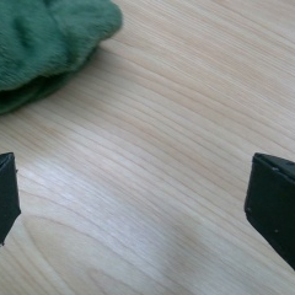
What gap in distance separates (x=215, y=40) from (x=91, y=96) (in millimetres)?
106

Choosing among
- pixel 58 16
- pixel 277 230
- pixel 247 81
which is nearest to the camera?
pixel 277 230

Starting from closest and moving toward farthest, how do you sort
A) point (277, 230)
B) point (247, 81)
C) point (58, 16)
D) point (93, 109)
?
point (277, 230), point (58, 16), point (93, 109), point (247, 81)

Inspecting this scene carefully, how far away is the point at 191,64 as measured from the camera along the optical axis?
0.188 m

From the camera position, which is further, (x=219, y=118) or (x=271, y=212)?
(x=219, y=118)

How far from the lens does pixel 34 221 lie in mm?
120

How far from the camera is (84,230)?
4.84 inches

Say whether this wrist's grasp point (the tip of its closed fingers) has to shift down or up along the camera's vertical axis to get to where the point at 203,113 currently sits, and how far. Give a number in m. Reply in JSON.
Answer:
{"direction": "up", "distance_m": 0.027}

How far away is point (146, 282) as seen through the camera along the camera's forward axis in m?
0.118

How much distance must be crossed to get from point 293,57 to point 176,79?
0.094 meters

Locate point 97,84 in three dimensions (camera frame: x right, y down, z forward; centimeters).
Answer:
(-3.2, -4.0, 16.6)

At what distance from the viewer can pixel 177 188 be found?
142 mm

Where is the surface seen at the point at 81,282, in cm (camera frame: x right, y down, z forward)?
(-2.9, 5.8, 11.3)

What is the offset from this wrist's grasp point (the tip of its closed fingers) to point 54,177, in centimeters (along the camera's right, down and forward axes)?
(-4.0, 0.9, 2.0)

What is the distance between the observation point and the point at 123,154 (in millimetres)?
146

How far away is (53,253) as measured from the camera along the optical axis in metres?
0.115

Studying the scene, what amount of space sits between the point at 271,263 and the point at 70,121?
12.4cm

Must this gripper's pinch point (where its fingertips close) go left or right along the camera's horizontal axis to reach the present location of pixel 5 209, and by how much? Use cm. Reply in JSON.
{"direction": "left", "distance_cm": 3.7}

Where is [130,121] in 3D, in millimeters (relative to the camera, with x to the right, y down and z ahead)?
(-10, -16, 157)

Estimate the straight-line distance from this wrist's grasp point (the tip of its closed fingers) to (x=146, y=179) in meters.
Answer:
0.032

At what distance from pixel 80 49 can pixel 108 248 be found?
9.6cm

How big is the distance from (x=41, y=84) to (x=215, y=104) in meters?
0.106

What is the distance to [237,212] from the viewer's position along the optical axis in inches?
5.62

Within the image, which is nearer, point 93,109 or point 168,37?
point 93,109

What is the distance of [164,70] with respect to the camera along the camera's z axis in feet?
0.594

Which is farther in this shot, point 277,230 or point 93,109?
point 93,109

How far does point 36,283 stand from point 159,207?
0.066 m
